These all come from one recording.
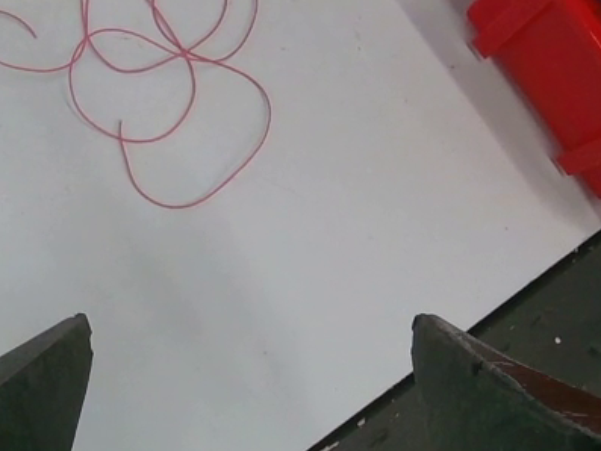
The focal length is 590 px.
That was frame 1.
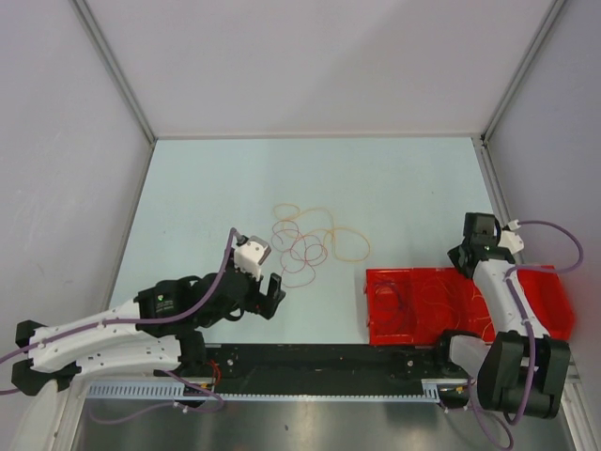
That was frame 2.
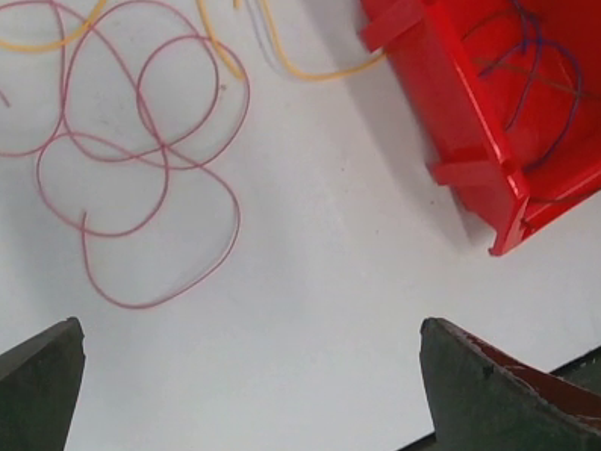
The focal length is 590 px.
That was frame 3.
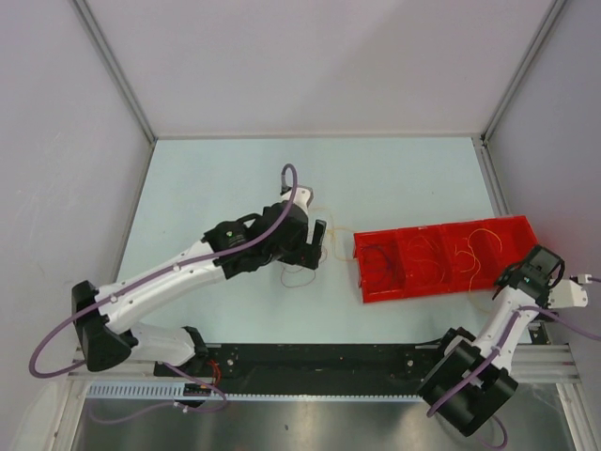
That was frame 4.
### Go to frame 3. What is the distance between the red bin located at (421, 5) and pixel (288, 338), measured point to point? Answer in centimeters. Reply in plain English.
Just about 19.6 cm.

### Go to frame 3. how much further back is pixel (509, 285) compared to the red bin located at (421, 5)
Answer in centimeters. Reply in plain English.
Roughly 10.3 cm farther from the camera.

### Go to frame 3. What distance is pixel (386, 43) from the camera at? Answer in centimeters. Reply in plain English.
About 34.4 cm.

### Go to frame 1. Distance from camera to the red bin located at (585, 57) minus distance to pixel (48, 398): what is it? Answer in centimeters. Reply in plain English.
Looks like 21.4 cm.

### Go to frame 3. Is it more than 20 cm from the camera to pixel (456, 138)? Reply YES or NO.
YES

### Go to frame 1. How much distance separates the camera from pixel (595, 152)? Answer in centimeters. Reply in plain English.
36.0 cm.

